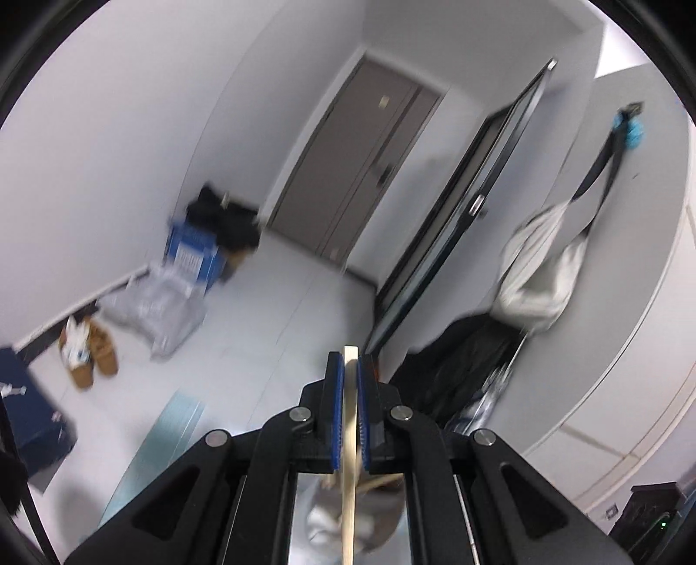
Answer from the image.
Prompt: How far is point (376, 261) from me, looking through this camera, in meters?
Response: 2.550m

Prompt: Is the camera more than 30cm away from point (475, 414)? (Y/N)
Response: Y

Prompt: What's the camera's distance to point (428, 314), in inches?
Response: 44.5in

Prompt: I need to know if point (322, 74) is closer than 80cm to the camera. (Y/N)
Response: N

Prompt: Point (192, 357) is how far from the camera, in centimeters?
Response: 90.2cm

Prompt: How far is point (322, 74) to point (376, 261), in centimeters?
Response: 179.2cm

